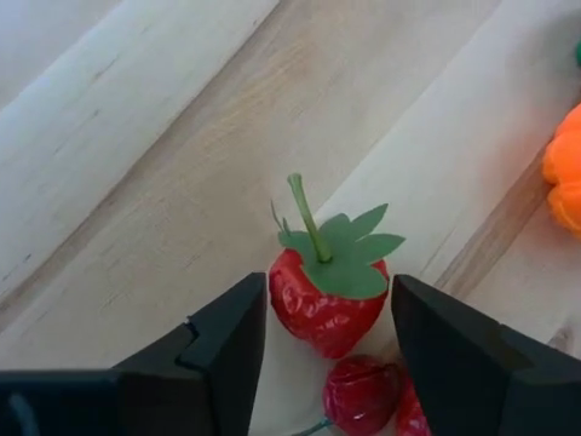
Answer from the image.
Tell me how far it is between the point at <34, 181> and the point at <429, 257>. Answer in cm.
12.3
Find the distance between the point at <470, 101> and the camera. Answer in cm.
13.3
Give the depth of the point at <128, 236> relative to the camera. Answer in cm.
11.6
